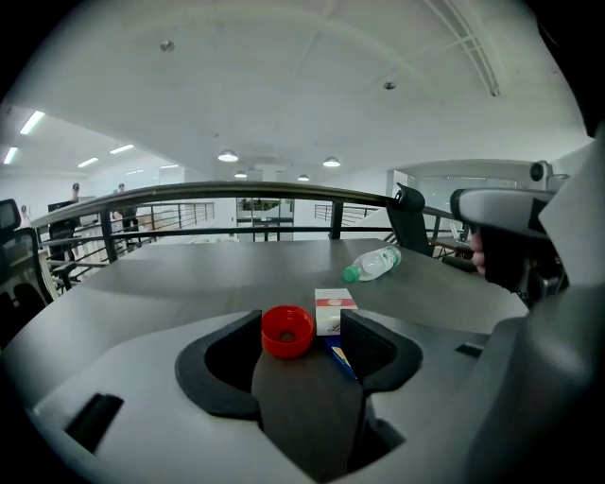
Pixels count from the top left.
[request] Check which of pixel column 275, row 297 and pixel column 408, row 241 is farther from the camera. Reply in plain English.
[reply] Probably pixel column 408, row 241.
[request] Pixel column 341, row 264 — depth, in centimetres? Reply in plain English.
[reply] About 42.3 centimetres.
[request] From pixel column 208, row 267, how far is pixel column 394, row 158, in centimetres? Reply in plain English.
[reply] ~476.5 centimetres
[request] Relative to the camera, is pixel column 208, row 267 farther off than pixel column 394, row 158?
[reply] no
[request] Which of these is closer to the viewer: pixel column 257, row 179 or pixel column 276, row 143? Reply in plain English.
[reply] Closer: pixel column 276, row 143
[request] Could you work out the distance between pixel column 257, row 179 and pixel column 341, row 264, in centimetres? Reply in plain English.
[reply] Straight line: 694.2 centimetres.
